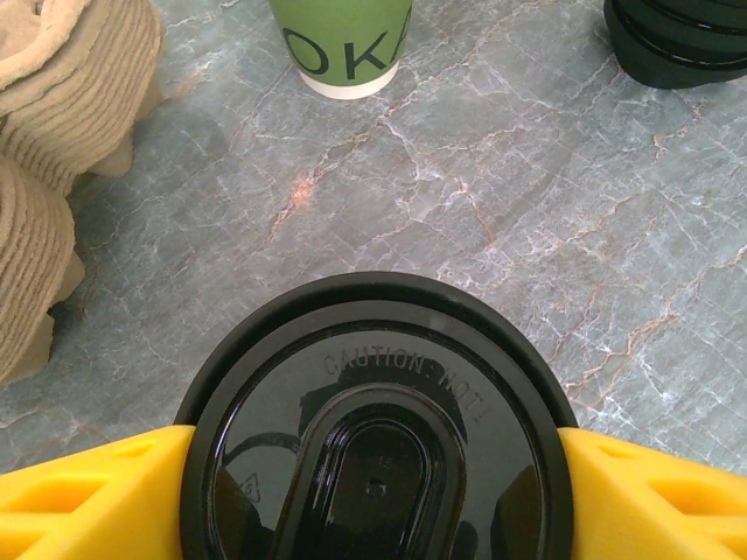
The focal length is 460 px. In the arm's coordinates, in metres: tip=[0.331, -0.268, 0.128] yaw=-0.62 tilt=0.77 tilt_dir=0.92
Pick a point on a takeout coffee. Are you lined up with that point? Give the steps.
Takeout coffee: at (385, 350)
Where the gripper would land if it went straight down: (373, 450)
Offset right in the picture ~ 0.002 m
Offset up in the picture ~ 0.019 m
Picture right, in the arm's axes = (cos(yaw), sin(yaw)) = (cos(-0.62), sin(-0.62)) = (0.814, -0.581)
Picture up, in the arm's axes = (-sin(yaw), cos(yaw)) = (0.581, 0.814)
Move = offset right * picture right + offset up * picture up = 0.002 * (0.814, -0.581) + 0.019 * (0.581, 0.814) = (0.013, 0.014) m
Target = tip + move = (0.331, -0.268) + (0.013, 0.014) = (0.344, -0.254) m
Distance to move = sqrt(0.013**2 + 0.014**2) = 0.019 m
Lined up (within 0.02 m)? 0.019 < 0.02, so yes
